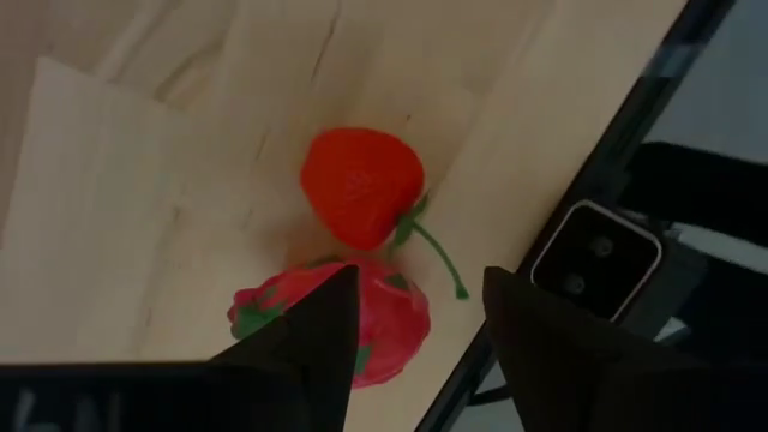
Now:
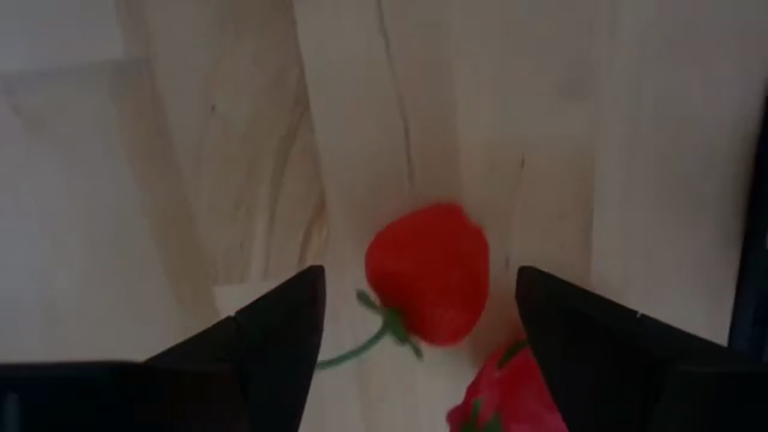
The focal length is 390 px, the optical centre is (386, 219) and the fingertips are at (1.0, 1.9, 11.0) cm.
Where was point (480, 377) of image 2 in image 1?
[284, 273]
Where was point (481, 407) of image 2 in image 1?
[272, 293]
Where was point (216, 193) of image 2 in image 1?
out of view
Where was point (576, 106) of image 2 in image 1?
[467, 97]
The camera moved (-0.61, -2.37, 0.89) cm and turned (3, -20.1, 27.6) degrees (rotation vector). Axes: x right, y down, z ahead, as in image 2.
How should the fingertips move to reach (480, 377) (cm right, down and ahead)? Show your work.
In image 1: (284, 273)
Lens distortion: small
With the camera's turn undone = (284, 273) rotated by (-3, 20.1, -27.6) degrees = (459, 301)
Shift in y = 301 - 377 = -76 px
Pixels from centre = 301 - 219 = 82 px
Depth = (focal length · move down - pixels from centre · move ahead) / shift = (390 · (-2.37) - 82 · 0.89) / (-76) = (-924.3 - 72.98) / (-76) = -997.28 / (-76) = 13.1 cm
Right of the camera = (x - centre x) · depth / focal length = (480 - 386) · 13.1 / 390 = 3.2 cm
Down from the camera = (y - centre y) · depth / focal length = (377 - 219) · 13.1 / 390 = 5.3 cm
Offset = (right, down, depth) - fingertips = (3.2, 5.3, 13.1) - (1.0, 1.9, 11.0) = (2.2, 3.4, 2.1) cm
Would closing now pinch that exact spot? no
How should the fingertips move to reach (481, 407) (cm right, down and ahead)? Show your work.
In image 1: (272, 293)
Lens distortion: small
With the camera's turn undone = (272, 293) rotated by (-3, 20.1, -27.6) degrees = (458, 324)
Shift in y = 324 - 407 = -83 px
Pixels from centre = 324 - 219 = 105 px
Depth = (focal length · move down - pixels from centre · move ahead) / shift = (390 · (-2.37) - 105 · 0.89) / (-83) = (-924.3 - 93.45) / (-83) = -1017.75 / (-83) = 12.3 cm
Right of the camera = (x - centre x) · depth / focal length = (481 - 386) · 12.3 / 390 = 3.0 cm
Down from the camera = (y - centre y) · depth / focal length = (407 - 219) · 12.3 / 390 = 5.9 cm
Offset = (right, down, depth) - fingertips = (3.0, 5.9, 12.3) - (1.0, 1.9, 11.0) = (2.0, 4.0, 1.3) cm
Would closing now pinch that exact spot? no
